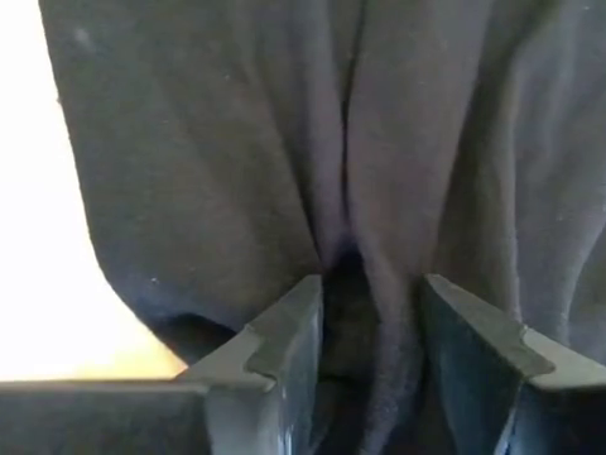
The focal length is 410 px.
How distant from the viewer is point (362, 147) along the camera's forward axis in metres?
0.109

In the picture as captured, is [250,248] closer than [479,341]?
No

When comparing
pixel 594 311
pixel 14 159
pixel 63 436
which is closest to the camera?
pixel 63 436

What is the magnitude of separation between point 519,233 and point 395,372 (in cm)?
6.0

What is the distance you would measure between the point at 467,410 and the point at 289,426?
0.038m

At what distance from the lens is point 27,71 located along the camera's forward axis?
93mm

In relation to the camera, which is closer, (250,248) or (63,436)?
(63,436)

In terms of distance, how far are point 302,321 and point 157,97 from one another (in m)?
0.065

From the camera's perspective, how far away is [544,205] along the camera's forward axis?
125mm

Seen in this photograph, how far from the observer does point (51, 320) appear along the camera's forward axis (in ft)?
0.298

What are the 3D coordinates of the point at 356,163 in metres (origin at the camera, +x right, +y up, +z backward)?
(0.014, 0.017, -0.109)

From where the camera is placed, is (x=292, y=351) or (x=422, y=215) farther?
(x=422, y=215)

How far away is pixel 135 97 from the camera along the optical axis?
3.91 inches

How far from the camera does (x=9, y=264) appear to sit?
0.089m

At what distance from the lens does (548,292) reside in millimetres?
124

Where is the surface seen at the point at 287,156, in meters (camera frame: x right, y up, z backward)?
(-0.004, 0.019, -0.108)

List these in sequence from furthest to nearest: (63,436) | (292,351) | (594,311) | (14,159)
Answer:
(594,311)
(14,159)
(292,351)
(63,436)

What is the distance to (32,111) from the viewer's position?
0.093 m

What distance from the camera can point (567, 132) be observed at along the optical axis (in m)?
0.128

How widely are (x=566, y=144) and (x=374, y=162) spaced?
0.071 meters

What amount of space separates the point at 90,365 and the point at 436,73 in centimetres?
11.4

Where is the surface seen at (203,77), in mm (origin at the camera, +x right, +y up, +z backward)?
(-24, 37, -104)
